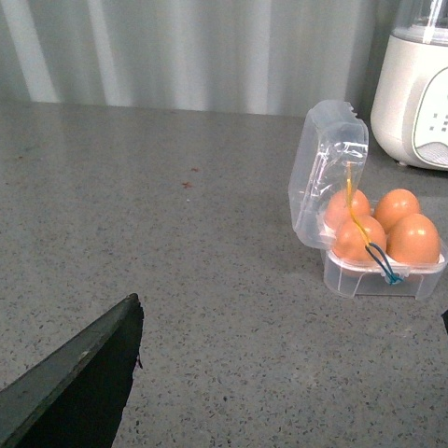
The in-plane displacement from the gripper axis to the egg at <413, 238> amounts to 0.11 m right and 0.08 m down.
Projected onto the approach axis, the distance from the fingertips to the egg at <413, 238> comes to 0.17 m.
